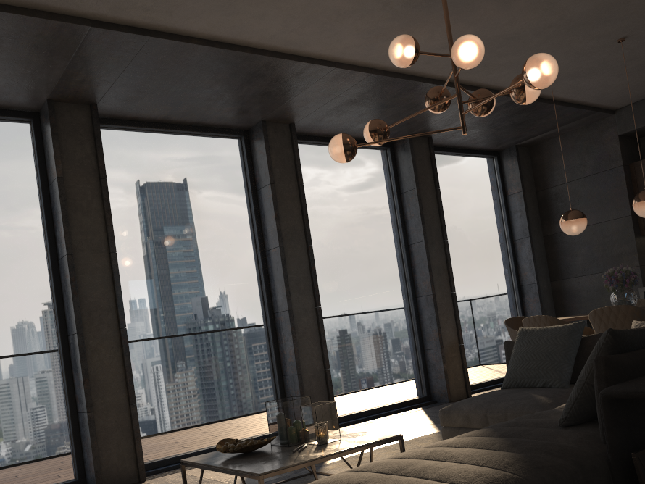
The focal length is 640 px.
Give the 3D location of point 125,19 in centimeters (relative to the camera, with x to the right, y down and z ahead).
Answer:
(-124, -138, 417)

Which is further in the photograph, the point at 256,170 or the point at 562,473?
the point at 256,170

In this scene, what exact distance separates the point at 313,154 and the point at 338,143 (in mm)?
2678

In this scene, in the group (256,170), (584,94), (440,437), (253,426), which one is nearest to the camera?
(440,437)

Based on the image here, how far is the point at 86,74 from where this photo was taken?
4.71 metres

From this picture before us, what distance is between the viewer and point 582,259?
8.05 metres

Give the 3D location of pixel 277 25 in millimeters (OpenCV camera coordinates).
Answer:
(-309, -1463, 4541)

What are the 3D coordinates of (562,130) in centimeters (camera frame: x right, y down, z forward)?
(295, -136, 810)

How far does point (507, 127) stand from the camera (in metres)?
7.60

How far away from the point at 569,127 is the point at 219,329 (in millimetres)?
5028

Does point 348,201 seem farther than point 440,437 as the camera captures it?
Yes

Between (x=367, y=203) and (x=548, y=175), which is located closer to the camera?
(x=367, y=203)

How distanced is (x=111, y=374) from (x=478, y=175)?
5.39m

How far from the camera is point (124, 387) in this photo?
4.90 metres

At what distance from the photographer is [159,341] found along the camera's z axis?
17.8 feet

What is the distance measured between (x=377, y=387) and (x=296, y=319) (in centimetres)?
138

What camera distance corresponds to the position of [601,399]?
234 cm

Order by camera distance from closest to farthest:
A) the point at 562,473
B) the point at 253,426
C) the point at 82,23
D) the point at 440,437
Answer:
the point at 562,473 < the point at 82,23 < the point at 440,437 < the point at 253,426

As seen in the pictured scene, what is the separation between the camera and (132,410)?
4866mm

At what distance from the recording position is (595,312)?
4.93 meters

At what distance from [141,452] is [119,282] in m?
1.34

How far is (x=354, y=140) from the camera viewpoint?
4.22m

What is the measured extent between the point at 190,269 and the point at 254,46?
2.02m
